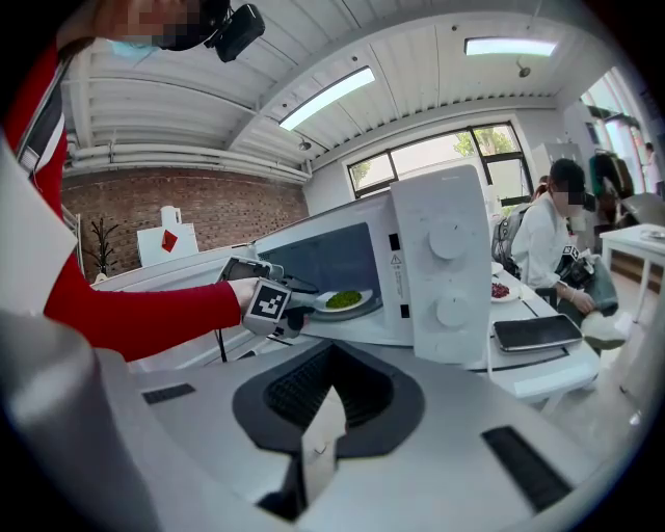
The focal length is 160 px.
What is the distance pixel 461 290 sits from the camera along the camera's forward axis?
0.124 metres

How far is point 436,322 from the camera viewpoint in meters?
0.145

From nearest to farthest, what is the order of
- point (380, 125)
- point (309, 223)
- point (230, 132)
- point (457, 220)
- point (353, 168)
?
point (457, 220), point (309, 223), point (230, 132), point (380, 125), point (353, 168)

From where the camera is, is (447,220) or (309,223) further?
(309,223)

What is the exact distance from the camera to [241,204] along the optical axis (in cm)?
202.2

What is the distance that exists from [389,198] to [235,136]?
2349mm

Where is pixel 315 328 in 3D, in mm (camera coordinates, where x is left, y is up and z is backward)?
(37, -136, -307)

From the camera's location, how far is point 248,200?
2.124 meters

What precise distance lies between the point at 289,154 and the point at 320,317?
304.5cm

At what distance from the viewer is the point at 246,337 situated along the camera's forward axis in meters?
0.307

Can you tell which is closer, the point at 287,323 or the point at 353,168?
the point at 287,323

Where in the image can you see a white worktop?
(540, 369)

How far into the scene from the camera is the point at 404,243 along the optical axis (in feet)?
0.488

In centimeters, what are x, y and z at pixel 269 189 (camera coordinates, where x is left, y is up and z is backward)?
(110.8, 126.8, -247.1)

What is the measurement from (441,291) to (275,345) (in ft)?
1.164

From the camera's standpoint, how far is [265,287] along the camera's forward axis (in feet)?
0.634

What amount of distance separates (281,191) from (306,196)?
67.5cm

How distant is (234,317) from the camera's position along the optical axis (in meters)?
0.193
